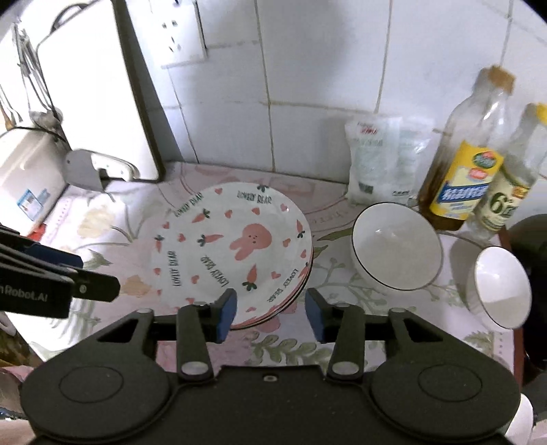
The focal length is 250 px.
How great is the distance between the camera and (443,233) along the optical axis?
320 millimetres

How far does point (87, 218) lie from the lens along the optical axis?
40.5 cm

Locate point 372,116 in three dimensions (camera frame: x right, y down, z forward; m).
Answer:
(0.131, -0.152, 0.277)

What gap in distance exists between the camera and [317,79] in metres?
0.27

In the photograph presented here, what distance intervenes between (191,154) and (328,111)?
0.847ft

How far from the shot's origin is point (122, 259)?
349 millimetres

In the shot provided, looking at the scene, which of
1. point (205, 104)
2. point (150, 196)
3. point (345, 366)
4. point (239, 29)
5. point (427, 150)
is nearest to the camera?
point (345, 366)

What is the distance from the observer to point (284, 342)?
26.6 centimetres

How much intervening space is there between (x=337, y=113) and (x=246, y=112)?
13.0 cm

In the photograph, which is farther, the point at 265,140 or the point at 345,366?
the point at 265,140

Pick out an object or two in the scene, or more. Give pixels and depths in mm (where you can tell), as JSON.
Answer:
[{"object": "bag", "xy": [379, 160], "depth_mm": 297}, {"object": "smaller bowl", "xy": [499, 287]}, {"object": "rabbit-print plate", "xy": [232, 249], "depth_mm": 314}, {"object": "large white bowl", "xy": [396, 249], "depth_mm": 297}]

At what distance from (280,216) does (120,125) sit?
0.31m

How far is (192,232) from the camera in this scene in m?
0.33

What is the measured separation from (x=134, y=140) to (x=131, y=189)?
0.10 metres

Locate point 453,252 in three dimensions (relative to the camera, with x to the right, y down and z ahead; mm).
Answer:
(273, 22, 303)

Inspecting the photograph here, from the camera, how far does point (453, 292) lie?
27.2 cm

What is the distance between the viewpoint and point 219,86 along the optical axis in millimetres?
310

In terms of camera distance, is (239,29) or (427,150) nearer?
(239,29)
